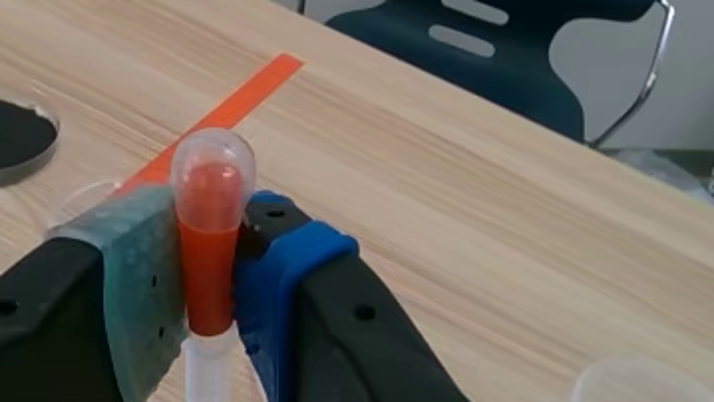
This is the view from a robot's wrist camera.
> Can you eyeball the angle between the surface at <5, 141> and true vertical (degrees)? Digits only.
88
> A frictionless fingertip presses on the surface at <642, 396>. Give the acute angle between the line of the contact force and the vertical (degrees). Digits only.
62
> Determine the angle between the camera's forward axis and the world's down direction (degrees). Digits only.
49
